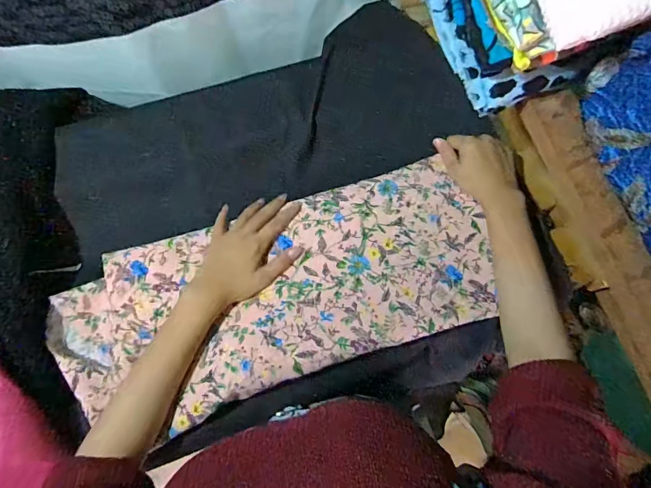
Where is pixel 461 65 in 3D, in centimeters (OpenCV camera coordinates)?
(11.4, -15.0, 32.8)

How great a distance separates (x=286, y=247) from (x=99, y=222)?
273 mm

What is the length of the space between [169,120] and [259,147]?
134 millimetres

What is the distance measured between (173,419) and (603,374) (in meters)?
0.704

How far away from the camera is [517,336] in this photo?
0.422 meters

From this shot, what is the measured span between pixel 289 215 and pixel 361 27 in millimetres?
337

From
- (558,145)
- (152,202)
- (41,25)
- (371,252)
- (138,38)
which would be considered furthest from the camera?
(138,38)

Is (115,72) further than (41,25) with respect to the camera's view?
Yes

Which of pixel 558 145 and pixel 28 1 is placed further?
pixel 28 1

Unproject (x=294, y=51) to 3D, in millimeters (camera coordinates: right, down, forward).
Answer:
(-63, -394, 810)

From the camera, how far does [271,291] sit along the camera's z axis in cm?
46.8

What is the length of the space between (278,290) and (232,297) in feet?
0.174

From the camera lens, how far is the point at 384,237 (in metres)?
0.483

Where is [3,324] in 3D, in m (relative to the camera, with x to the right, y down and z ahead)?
(-0.358, 0.090, 0.449)

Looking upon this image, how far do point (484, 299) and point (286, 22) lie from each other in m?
0.617

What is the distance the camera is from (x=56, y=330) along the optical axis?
0.483m

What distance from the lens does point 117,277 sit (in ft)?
1.608

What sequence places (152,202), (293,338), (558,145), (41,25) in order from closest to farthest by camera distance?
(558,145) < (293,338) < (152,202) < (41,25)

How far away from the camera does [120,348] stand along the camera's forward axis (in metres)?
0.471

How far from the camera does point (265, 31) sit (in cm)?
75.0

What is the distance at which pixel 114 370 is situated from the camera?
18.40 inches

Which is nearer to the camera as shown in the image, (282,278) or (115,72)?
(282,278)

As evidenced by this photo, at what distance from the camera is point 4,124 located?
58.7cm
